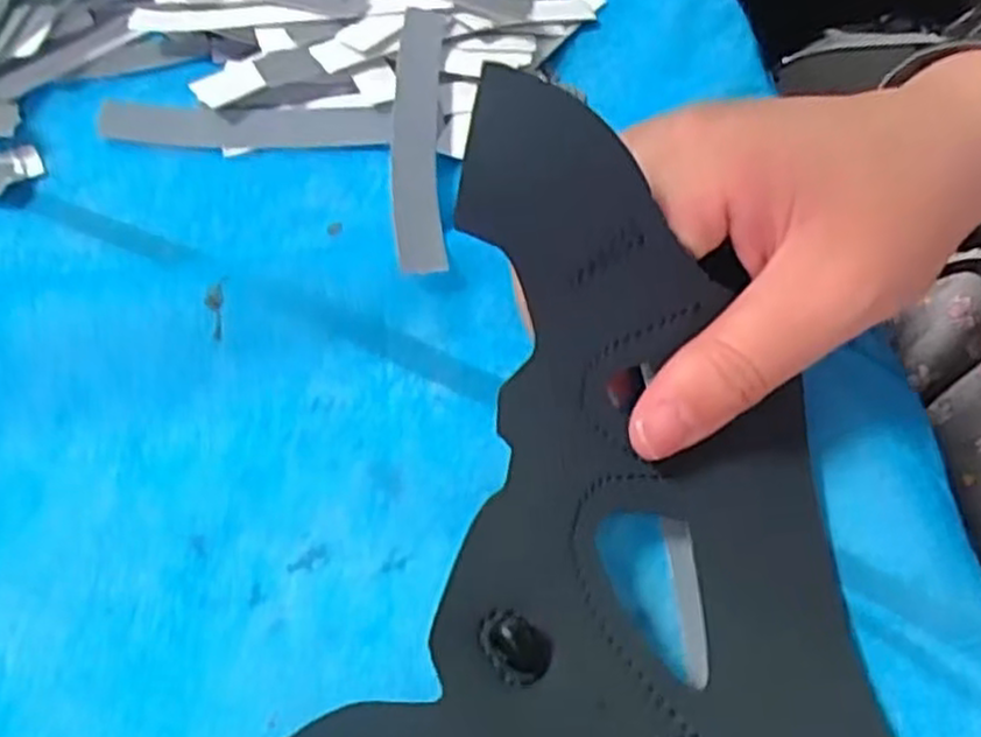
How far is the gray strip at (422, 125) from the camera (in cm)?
26.6
